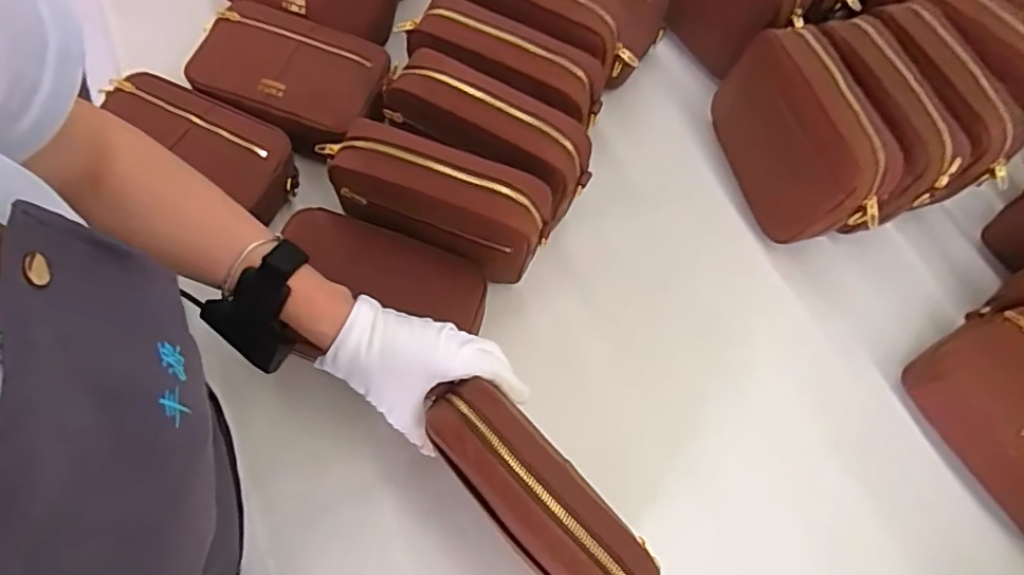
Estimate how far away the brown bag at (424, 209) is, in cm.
53.5
